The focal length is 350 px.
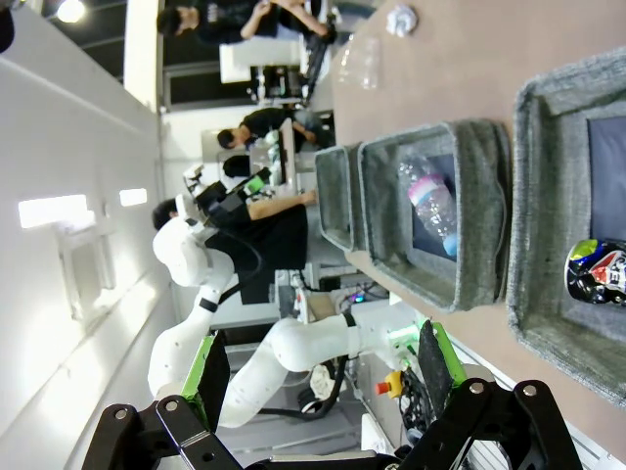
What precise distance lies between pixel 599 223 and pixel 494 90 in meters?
0.207

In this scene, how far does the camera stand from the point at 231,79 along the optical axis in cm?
500.4

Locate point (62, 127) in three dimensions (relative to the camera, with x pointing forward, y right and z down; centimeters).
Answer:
(238.1, -207.0, -96.6)

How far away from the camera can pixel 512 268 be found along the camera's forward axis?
275 millimetres

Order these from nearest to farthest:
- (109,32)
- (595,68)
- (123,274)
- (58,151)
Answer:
(595,68) → (58,151) → (123,274) → (109,32)

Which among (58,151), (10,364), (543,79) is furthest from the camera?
(58,151)

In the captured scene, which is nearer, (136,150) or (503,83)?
(503,83)

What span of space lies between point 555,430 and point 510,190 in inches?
13.67

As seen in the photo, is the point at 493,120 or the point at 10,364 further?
the point at 10,364

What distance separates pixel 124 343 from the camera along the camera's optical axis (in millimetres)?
3090

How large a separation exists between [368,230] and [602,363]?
18.38 inches

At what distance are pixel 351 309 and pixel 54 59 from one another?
2987 mm

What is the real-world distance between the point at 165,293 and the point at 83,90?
3201mm

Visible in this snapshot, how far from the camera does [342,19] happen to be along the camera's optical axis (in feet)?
4.653

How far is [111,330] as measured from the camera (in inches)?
112.43

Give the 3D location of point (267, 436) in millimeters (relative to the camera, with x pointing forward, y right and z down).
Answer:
(3534, -465, 2112)

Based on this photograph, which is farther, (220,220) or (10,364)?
(10,364)

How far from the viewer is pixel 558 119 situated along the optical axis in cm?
25.3

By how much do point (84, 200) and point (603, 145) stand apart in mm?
3433

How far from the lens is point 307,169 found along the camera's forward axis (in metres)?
2.467

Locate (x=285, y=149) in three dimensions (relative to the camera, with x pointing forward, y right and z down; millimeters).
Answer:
(2301, -163, -618)

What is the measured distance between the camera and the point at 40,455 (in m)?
1.335

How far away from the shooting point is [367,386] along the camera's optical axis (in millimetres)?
3817
